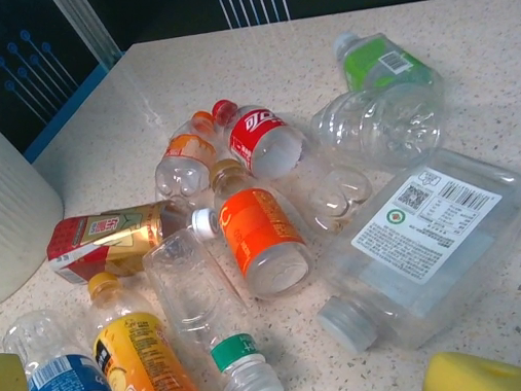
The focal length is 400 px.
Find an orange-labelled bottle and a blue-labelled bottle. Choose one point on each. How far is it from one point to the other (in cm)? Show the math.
Orange-labelled bottle: at (262, 236), depth ≈ 31.8 cm
Blue-labelled bottle: at (62, 390), depth ≈ 31.1 cm
Offset across the image ≈ 19.7 cm
Depth offset = 31.8 − 31.1 = 0.7 cm
Straight-line distance = √(offset across the image² + depth offset²) = √(19.7² + 0.7²) = 19.7 cm
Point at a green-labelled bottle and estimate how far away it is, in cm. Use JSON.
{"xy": [380, 61], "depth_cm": 38.5}
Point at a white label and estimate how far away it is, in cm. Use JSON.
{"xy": [421, 246], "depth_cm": 27.0}
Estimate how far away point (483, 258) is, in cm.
25.4
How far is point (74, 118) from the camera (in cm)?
74.1
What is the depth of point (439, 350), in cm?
27.4
